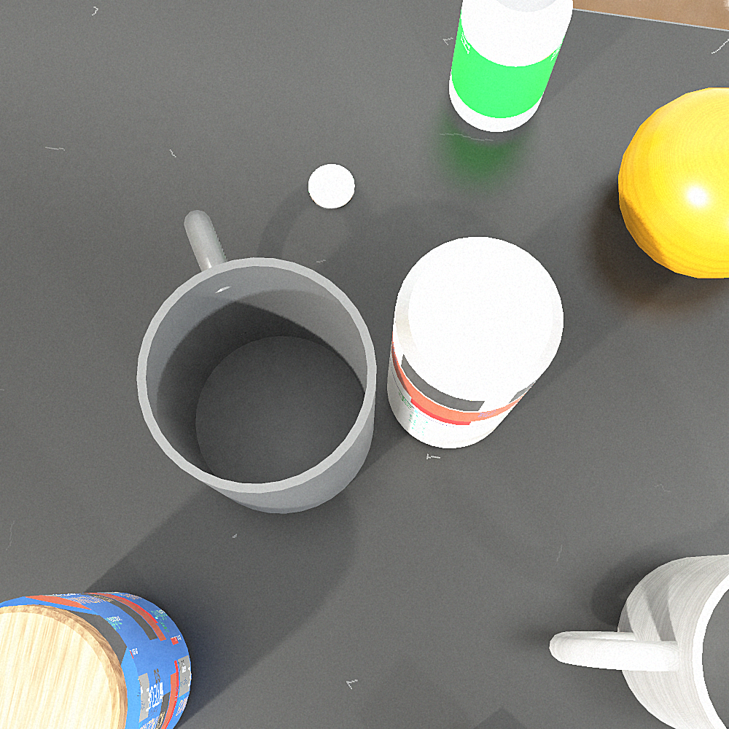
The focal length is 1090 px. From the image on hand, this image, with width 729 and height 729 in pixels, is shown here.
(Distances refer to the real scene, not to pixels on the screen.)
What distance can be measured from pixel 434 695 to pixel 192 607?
106 millimetres

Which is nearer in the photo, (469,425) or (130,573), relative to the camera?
(469,425)

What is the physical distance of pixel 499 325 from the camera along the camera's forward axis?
0.34 metres

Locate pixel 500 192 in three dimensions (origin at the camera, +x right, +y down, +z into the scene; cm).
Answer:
(6.1, -7.7, 48.8)

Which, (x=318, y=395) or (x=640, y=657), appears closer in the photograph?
(x=640, y=657)

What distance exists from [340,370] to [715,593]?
185 millimetres

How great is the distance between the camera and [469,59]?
442 millimetres

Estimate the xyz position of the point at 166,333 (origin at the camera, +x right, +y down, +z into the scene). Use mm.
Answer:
(-68, -11, 375)

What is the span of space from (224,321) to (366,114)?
0.13 meters

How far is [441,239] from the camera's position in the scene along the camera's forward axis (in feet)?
1.59

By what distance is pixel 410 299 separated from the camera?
340 mm

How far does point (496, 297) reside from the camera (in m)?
0.34

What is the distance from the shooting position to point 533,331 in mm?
338

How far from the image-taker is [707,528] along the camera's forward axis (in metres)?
0.46

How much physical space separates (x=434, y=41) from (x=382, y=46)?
2.4 centimetres

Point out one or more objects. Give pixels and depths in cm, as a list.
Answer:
- mug [259,379]: 46.7 cm

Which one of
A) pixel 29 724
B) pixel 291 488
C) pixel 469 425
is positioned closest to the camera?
pixel 29 724

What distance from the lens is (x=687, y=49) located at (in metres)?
0.50
